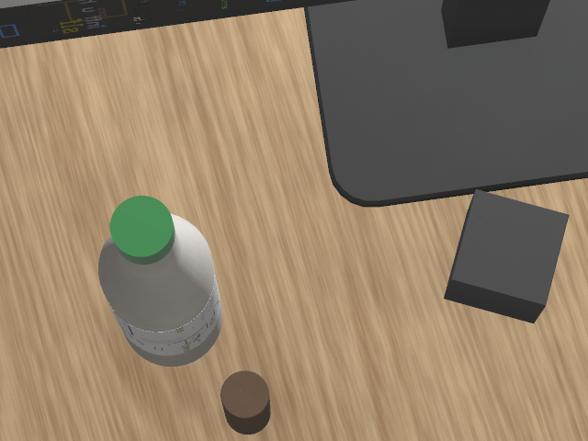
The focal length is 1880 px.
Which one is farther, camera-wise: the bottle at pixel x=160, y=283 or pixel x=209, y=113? Pixel x=209, y=113 lies farther out.
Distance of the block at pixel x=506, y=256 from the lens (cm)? 107.0 centimetres or so.
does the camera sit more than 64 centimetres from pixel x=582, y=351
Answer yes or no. yes
